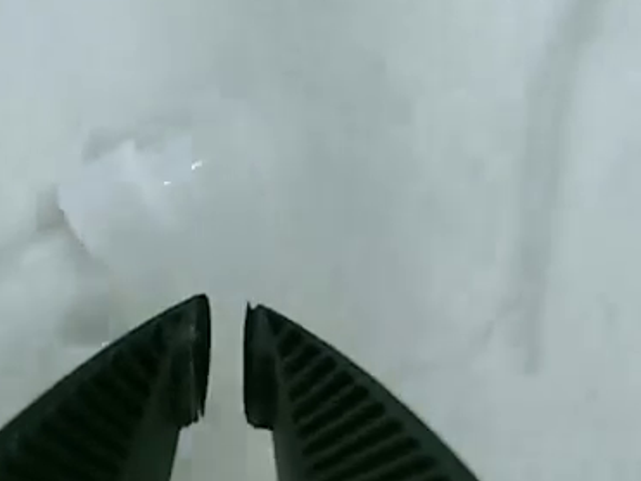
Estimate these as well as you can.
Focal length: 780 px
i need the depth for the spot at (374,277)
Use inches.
Somewhere near 6.4 inches.
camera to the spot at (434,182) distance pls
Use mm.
About 162 millimetres.
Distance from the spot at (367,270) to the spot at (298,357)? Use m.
I'd say 0.043 metres.
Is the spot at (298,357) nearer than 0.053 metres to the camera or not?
No
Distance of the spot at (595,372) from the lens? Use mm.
148 millimetres or so.
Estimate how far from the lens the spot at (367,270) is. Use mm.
That's 162 millimetres.
